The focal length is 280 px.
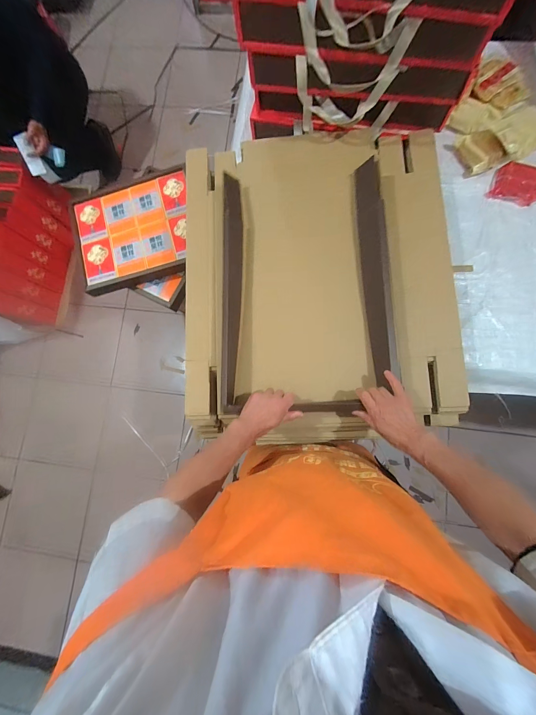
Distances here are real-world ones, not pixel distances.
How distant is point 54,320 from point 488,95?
197.6 cm

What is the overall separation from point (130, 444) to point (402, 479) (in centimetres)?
136.9

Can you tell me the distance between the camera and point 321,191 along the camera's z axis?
0.679 metres

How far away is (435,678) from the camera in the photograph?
14.6 cm

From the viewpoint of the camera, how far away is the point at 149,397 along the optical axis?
4.982ft

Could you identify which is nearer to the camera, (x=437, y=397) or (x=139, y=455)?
(x=437, y=397)

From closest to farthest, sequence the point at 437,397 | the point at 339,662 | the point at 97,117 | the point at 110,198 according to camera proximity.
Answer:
1. the point at 339,662
2. the point at 437,397
3. the point at 110,198
4. the point at 97,117

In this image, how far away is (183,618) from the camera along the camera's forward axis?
185 mm

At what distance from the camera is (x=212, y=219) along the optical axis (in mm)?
690

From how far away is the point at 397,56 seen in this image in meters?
0.523

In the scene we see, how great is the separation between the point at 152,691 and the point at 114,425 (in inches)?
61.78

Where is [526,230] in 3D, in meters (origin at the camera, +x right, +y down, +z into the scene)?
(0.664, -0.325, 0.733)

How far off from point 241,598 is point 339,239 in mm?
658

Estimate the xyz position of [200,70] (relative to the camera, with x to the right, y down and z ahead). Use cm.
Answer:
(-42.0, -177.5, 176.3)

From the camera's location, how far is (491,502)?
14.39 inches

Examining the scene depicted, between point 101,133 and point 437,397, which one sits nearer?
point 437,397

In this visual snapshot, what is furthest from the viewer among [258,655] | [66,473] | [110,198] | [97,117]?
[97,117]

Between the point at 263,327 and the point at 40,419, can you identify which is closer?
the point at 263,327

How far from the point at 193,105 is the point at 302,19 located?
65.85 inches

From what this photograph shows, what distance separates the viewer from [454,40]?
1.647 ft

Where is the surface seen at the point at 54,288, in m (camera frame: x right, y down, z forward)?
(-1.164, -0.377, 1.554)

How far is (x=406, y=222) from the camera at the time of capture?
2.153ft

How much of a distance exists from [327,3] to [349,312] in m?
0.514
